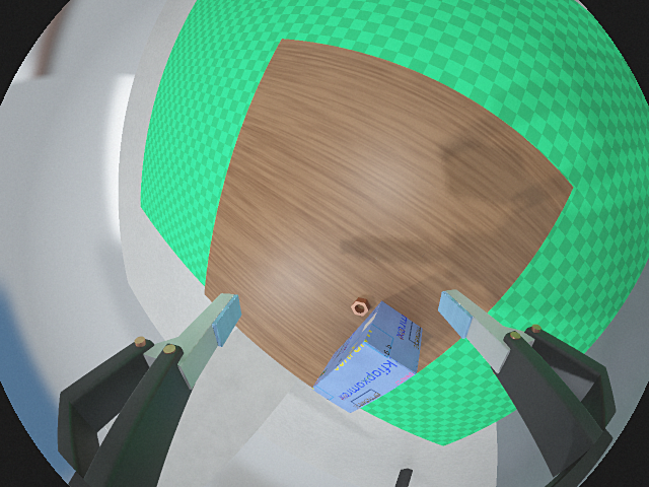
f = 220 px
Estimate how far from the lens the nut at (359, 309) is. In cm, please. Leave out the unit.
21.7
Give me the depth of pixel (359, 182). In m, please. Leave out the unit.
0.185
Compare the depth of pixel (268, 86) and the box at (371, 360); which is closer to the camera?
box at (371, 360)
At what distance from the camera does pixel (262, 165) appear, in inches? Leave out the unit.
8.8
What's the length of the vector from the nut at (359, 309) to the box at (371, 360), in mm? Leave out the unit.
67
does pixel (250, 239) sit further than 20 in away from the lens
no
